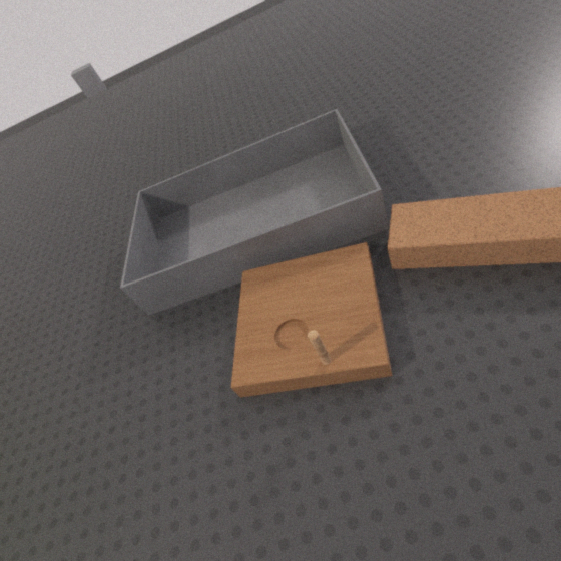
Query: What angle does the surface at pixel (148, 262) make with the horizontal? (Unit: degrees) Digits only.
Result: 90
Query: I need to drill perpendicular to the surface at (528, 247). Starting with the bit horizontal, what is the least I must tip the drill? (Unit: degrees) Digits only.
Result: 0
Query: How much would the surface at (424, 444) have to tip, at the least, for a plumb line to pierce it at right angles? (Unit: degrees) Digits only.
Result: 0
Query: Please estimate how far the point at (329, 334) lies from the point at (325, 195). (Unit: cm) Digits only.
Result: 17.8
